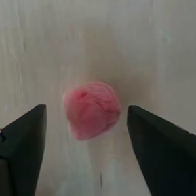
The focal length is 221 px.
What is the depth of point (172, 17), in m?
0.115
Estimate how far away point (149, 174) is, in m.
0.084
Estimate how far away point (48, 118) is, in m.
0.130
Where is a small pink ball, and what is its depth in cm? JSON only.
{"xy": [91, 110], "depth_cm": 10.1}
